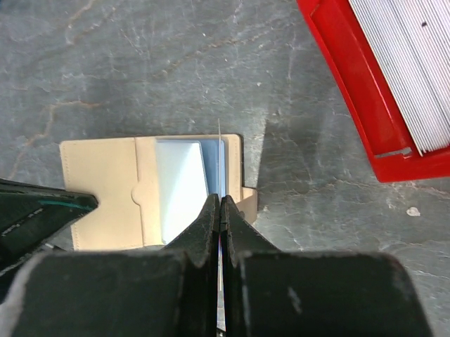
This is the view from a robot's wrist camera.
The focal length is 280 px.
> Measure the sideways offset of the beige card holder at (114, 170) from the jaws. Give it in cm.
9.1 left
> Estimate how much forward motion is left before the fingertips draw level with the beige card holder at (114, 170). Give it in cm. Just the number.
6.9
